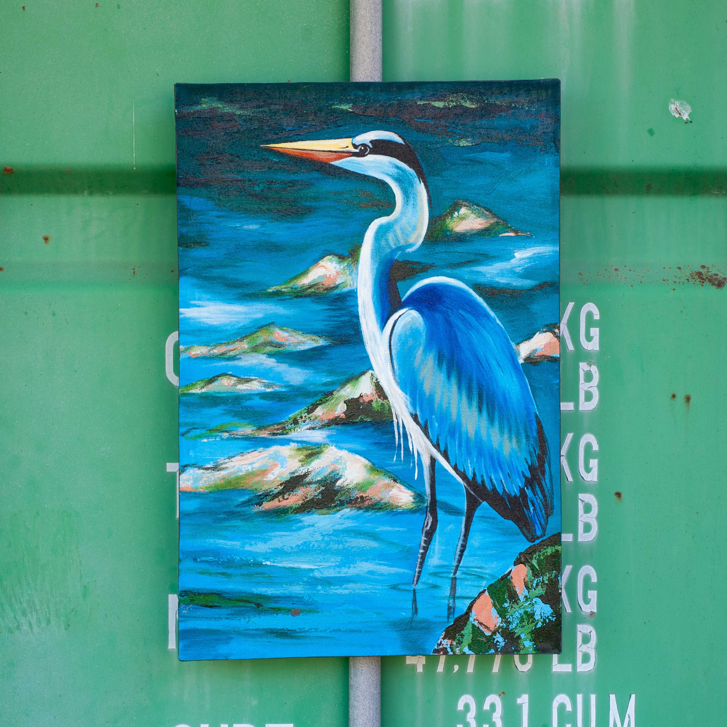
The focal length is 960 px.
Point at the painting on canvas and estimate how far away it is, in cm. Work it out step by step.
Position in the image: (368, 369)
Opposite edges: (368, 85), (368, 652)
Apparent span = 652 - 85 = 567 px
Actual span: about 60.0 cm
Distance from the camera = focal length * actual span / apparent span = 960 * 60.0 / 567 = 101.6 cm
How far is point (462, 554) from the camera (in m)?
1.021
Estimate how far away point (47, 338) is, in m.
1.051
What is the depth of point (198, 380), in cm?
101.1
